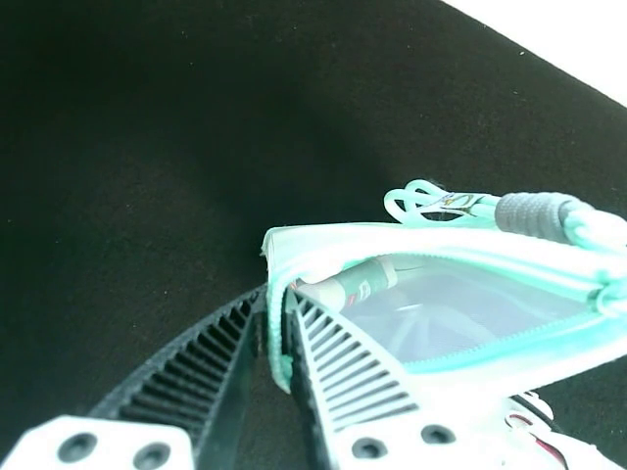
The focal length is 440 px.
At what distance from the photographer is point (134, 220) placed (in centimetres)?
28.3

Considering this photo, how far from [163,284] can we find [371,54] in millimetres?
209

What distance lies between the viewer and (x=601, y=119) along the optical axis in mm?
319

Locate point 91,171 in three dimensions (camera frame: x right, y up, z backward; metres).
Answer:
(-0.142, 0.043, -0.284)

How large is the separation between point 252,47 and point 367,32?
0.08 metres

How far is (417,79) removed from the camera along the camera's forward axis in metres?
0.31

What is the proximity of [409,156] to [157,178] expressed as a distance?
0.551ft

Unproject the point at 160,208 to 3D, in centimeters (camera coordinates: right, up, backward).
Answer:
(-9.8, 2.0, -28.5)

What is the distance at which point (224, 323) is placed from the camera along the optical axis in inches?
4.89

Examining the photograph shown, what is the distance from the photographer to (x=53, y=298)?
0.901ft

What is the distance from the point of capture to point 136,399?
3.53 inches

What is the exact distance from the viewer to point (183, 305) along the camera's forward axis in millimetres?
280

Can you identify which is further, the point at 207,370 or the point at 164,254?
the point at 164,254

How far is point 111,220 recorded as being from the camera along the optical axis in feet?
0.93

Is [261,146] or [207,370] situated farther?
[261,146]

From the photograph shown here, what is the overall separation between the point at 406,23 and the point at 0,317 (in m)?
0.33

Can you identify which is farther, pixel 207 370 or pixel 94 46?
pixel 94 46
